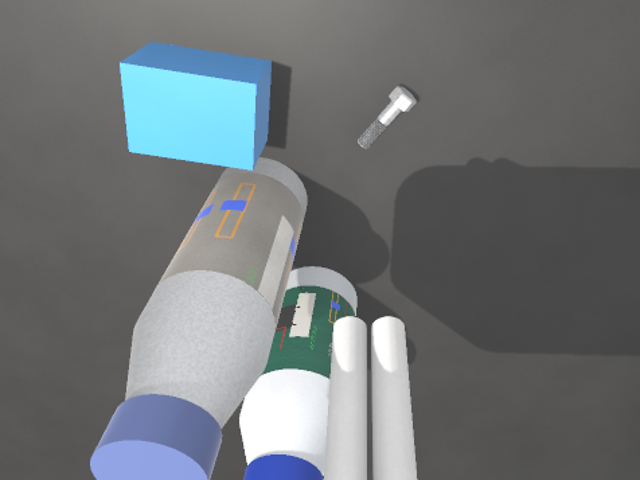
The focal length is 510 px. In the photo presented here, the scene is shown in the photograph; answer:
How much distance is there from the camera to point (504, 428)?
0.332 meters

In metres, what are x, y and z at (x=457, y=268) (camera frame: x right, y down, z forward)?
(0.072, 0.014, 0.259)

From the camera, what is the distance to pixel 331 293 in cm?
25.6

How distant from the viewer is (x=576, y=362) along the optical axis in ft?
0.952

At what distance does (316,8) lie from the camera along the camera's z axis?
0.630ft

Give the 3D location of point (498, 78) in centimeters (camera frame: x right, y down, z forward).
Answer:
(7.4, -6.7, 19.9)

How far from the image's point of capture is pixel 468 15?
0.186m

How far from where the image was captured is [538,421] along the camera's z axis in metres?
0.325

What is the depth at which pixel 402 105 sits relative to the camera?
201mm

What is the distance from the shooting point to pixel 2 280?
0.987ft
